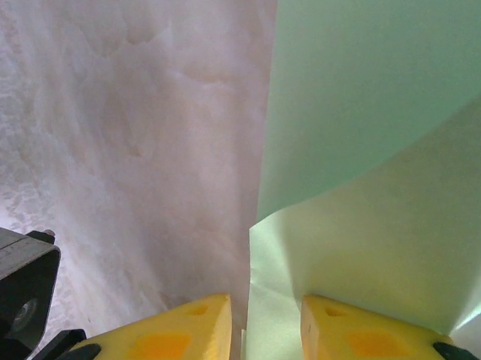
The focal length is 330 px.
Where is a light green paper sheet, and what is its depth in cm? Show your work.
Location: (423, 240)
Edges: (367, 174), (458, 323)
Size in the image = √((458 - 367)² + (323 - 174)²) = 175 px
Actual size ≈ 3.6 cm
Depth = focal length × actual size / size in the image = 330 × 3.6 / 175 = 6.8 cm
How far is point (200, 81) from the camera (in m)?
0.102
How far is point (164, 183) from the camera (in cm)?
13.1
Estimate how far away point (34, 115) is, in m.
0.227
